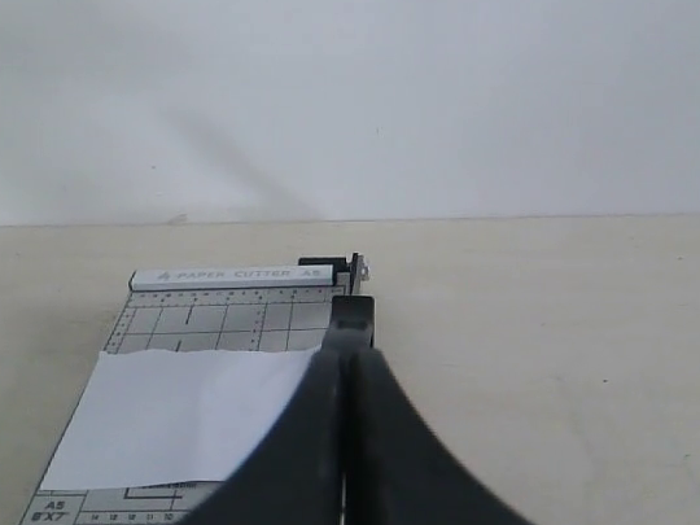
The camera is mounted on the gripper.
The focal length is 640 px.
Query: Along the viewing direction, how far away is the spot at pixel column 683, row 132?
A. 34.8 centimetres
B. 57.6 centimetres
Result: B
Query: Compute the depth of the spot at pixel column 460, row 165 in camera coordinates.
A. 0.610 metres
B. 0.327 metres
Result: A
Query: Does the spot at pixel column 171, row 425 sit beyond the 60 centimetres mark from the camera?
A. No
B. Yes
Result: A
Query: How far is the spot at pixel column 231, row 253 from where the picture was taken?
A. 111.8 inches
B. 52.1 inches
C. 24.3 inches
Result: C
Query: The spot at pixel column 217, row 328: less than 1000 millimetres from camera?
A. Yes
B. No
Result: A
